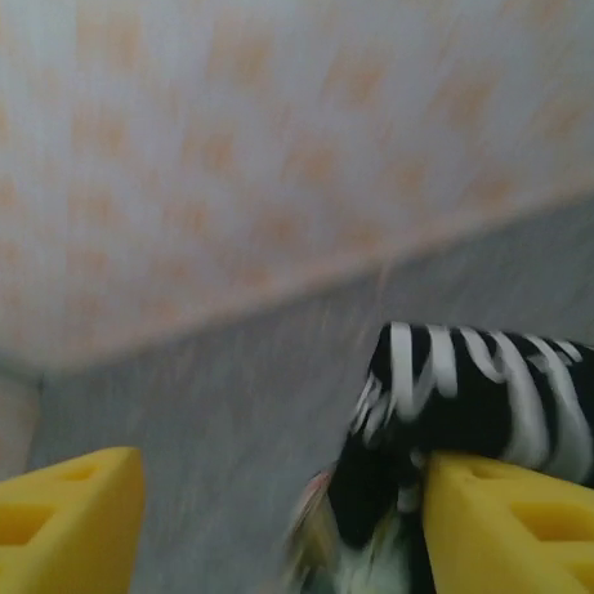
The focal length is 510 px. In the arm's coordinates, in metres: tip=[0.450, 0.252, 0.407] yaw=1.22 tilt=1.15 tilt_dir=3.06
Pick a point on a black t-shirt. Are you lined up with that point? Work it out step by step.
Black t-shirt: at (507, 394)
Going straight down, the gripper lands: below the picture
Offset right in the picture ≈ 0.042 m
Offset up in the picture ≈ 0.009 m
Picture right, in the arm's axes = (cos(yaw), sin(yaw)) = (cos(1.22), sin(1.22)) = (0.344, 0.939)
Picture up, in the arm's axes = (-sin(yaw), cos(yaw)) = (-0.939, 0.344)
Move = offset right · picture right + offset up · picture up = 0.042 · (0.344, 0.939) + 0.009 · (-0.939, 0.344) = (0.006, 0.043) m
Target = tip + move = (0.450, 0.252) + (0.006, 0.043) = (0.456, 0.295) m
Distance to move = √(0.006² + 0.043²) = 0.043 m
Lined up (within 0.02 m)? 0.043 ≥ 0.02, so no
